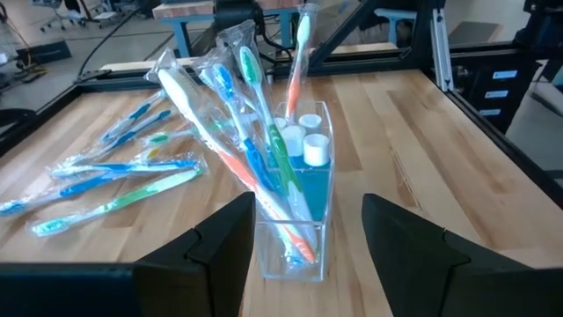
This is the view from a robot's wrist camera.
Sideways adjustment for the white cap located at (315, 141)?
1.7 centimetres to the right
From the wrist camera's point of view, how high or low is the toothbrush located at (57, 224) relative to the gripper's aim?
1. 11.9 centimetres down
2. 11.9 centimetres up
1
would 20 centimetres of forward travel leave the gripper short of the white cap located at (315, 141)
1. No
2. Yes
1
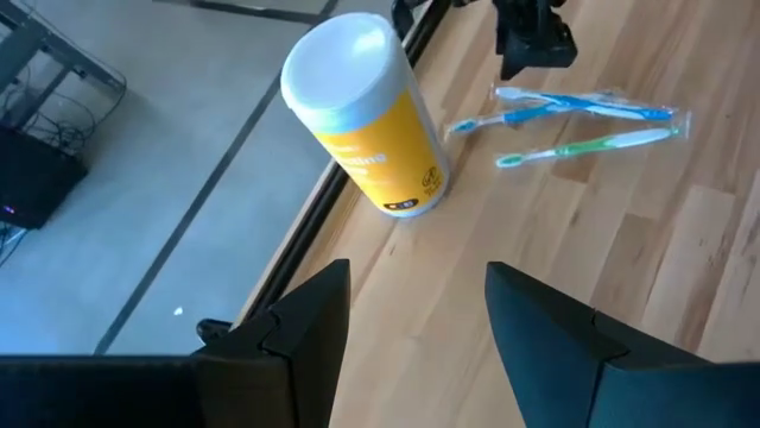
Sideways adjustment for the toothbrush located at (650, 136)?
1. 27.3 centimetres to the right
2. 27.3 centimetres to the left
1
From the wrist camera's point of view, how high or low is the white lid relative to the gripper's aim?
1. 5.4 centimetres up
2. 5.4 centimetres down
1
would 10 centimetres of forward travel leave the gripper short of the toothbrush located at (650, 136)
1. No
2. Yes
2
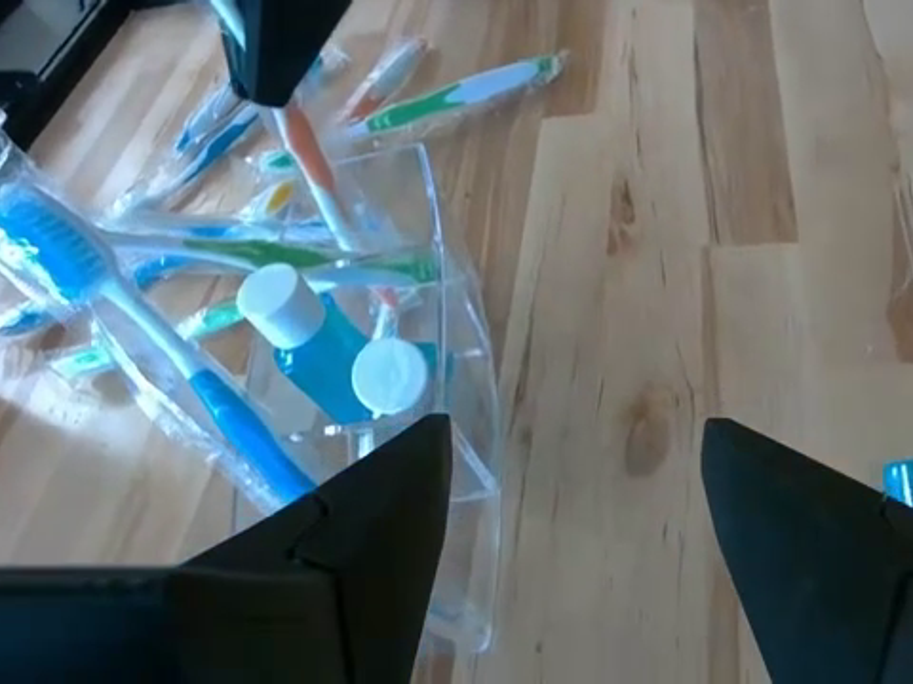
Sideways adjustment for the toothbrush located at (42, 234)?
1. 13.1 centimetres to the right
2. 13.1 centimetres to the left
2
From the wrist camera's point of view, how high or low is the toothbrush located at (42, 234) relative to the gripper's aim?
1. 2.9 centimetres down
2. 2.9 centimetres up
2
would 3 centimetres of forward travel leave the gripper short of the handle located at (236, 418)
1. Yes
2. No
1
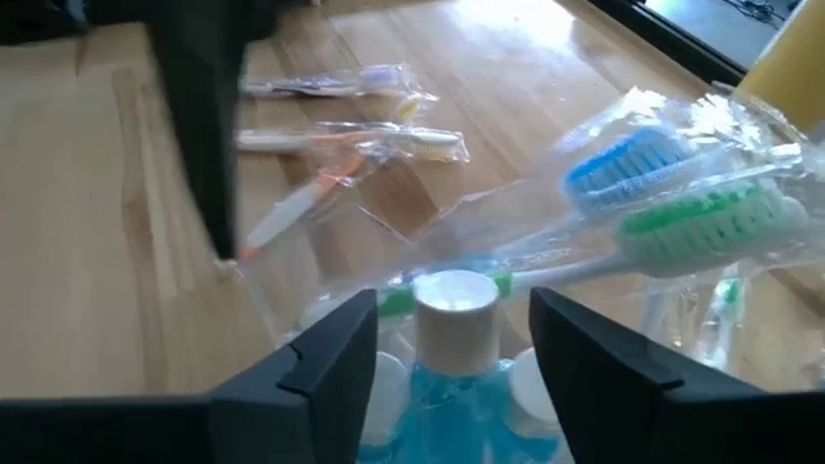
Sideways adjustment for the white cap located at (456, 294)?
0.2 centimetres to the left
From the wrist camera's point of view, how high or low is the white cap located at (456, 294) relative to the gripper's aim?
0.8 centimetres up
